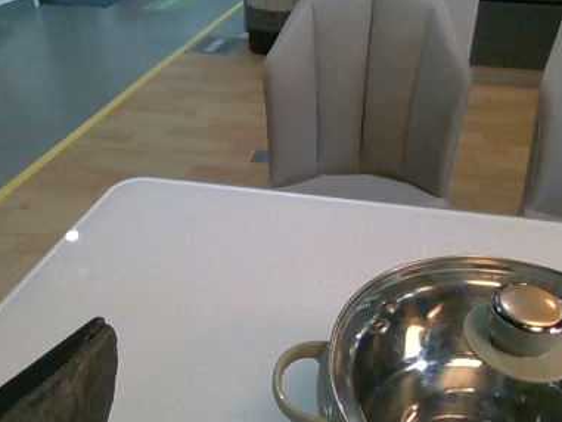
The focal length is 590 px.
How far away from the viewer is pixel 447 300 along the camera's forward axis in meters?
0.440

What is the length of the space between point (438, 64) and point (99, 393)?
134.5cm

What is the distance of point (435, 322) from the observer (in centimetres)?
42.8

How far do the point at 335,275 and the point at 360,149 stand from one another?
0.882 metres

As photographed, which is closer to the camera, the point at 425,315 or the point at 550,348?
the point at 550,348

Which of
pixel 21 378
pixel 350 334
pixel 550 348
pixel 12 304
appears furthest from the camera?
pixel 12 304

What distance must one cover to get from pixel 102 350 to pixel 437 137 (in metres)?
1.371

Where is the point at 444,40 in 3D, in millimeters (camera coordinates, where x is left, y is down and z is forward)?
(-365, -379, 1301)

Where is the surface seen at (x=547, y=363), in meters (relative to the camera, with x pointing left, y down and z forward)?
(-0.151, 0.087, 0.326)

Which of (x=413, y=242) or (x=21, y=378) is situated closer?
(x=21, y=378)

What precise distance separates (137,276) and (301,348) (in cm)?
35.1

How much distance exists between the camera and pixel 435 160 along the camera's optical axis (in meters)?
1.413

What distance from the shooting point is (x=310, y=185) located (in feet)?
4.931

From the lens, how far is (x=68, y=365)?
0.085 meters

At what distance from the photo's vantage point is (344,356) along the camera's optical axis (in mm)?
395

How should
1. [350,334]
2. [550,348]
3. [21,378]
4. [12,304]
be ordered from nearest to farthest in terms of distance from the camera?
[21,378] < [550,348] < [350,334] < [12,304]

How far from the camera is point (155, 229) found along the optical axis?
31.17 inches

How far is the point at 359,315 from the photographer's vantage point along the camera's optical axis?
425mm

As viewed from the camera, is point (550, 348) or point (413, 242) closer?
point (550, 348)

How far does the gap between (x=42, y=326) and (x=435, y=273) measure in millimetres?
420

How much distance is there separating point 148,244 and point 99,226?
8.7 centimetres

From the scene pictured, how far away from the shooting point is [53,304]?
0.662m

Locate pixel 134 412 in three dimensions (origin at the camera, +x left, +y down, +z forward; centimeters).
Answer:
(12.9, 17.8, 52.2)
